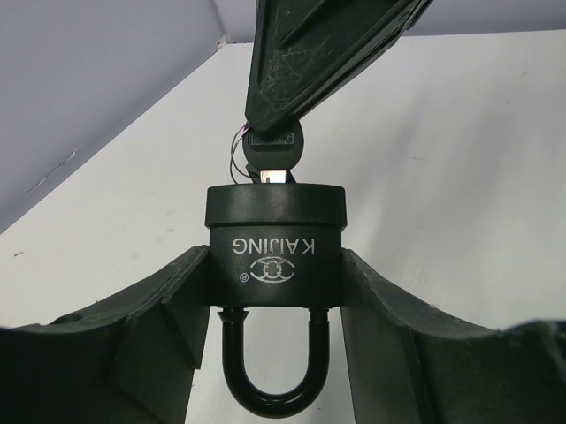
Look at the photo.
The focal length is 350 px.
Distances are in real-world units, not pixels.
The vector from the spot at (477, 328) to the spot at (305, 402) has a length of 89 mm.
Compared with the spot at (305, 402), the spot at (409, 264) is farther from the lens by 153 mm.
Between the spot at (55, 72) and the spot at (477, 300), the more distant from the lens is the spot at (55, 72).
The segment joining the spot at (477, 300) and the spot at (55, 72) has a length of 651 mm.
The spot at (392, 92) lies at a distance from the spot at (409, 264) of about 279 mm.
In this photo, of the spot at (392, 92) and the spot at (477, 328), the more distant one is the spot at (392, 92).
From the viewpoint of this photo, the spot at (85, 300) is 351 mm away.
